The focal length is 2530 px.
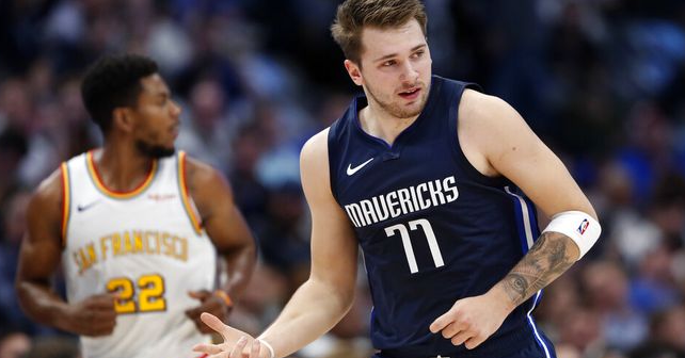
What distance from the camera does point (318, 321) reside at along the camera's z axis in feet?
39.1

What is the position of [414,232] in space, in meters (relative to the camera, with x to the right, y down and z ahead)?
(0.32, 0.24, 11.31)

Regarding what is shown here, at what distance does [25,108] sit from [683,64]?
11007mm

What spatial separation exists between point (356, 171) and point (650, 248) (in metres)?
15.6

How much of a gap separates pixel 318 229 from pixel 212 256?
2.34 metres

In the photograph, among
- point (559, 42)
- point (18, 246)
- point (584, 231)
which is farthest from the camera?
point (559, 42)

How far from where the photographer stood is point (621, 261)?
2626 centimetres

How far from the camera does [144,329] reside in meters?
13.8

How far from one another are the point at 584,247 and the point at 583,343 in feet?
36.1

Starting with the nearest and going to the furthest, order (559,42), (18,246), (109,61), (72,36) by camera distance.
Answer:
(109,61), (18,246), (72,36), (559,42)

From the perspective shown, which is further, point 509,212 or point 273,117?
point 273,117

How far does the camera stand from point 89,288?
46.3 feet

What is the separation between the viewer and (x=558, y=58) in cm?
3201

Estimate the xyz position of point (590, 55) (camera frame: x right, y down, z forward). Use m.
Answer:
(3.11, -1.54, 31.72)

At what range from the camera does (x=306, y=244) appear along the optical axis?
24.6 m

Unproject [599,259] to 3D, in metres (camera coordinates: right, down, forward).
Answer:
(2.66, 0.83, 26.20)

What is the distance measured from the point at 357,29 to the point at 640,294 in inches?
592

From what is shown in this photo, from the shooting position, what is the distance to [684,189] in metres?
27.5

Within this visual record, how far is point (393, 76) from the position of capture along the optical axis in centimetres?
1119

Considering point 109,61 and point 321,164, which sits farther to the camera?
point 109,61

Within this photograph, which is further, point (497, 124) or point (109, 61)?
point (109, 61)

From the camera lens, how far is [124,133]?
14346 millimetres

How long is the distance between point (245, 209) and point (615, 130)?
7365 mm
